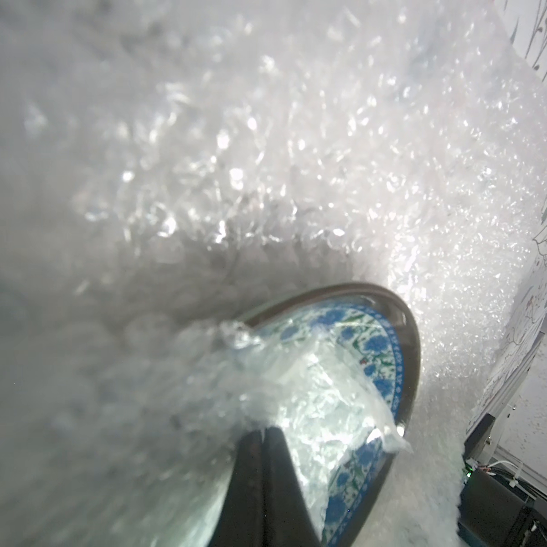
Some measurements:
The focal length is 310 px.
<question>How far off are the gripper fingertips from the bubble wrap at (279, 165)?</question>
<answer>roughly 7.7 cm</answer>
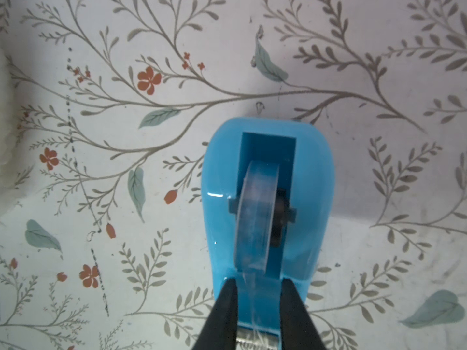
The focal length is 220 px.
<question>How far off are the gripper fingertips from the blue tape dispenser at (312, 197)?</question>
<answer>roughly 4.7 cm</answer>
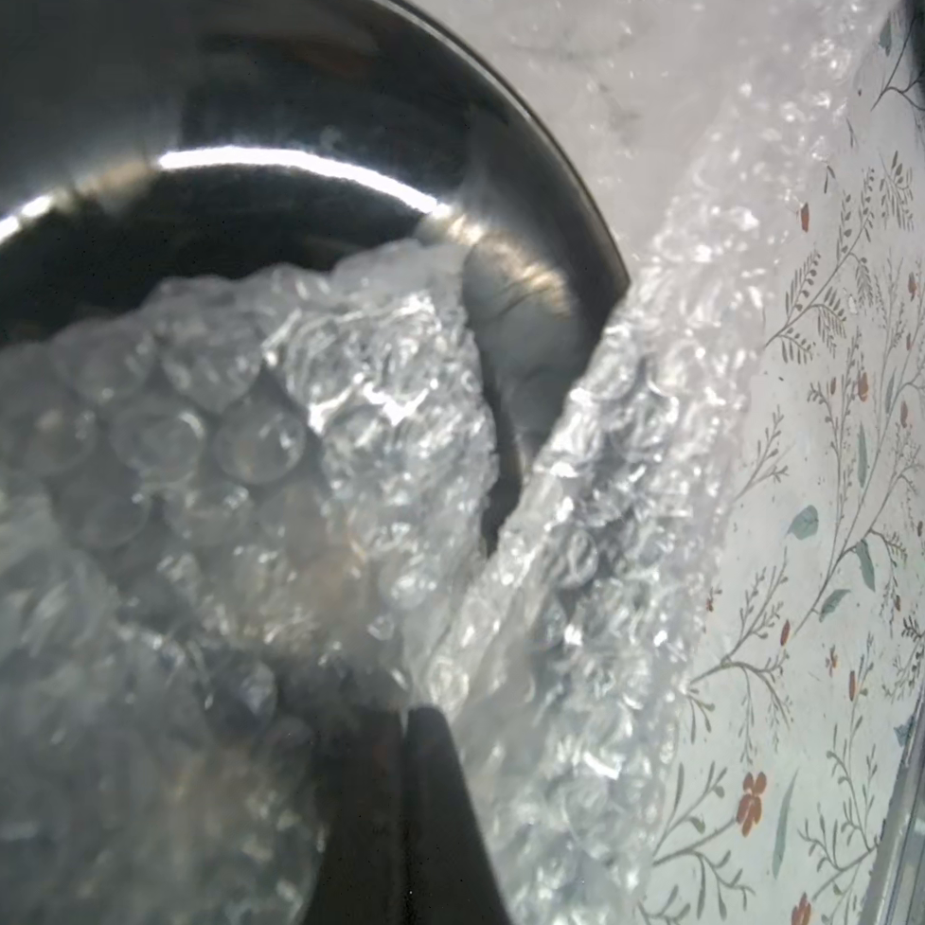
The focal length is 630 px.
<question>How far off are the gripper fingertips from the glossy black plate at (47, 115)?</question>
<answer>roughly 9.3 cm</answer>
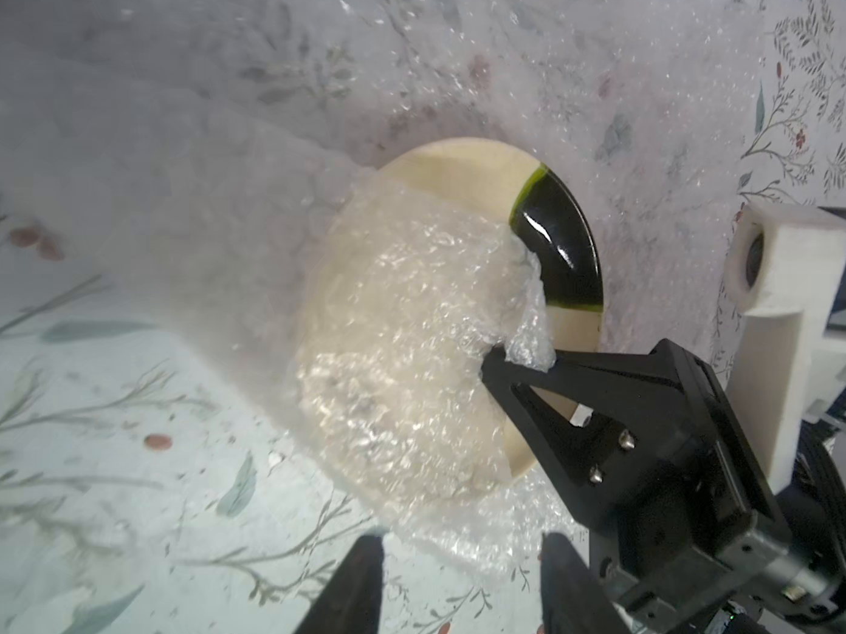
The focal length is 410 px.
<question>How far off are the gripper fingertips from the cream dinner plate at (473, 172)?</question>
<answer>roughly 13.9 cm</answer>
